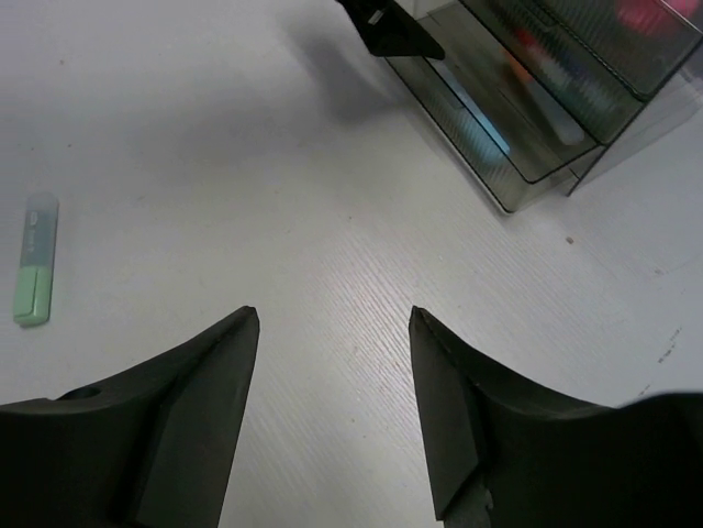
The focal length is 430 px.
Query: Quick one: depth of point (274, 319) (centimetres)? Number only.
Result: 33.9
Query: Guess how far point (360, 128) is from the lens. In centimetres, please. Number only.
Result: 40.8
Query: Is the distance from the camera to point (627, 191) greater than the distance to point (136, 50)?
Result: No
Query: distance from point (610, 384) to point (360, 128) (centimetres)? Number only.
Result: 30.1
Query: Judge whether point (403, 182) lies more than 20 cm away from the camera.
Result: Yes
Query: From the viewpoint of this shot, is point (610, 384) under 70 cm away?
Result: Yes
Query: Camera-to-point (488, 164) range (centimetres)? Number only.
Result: 35.8
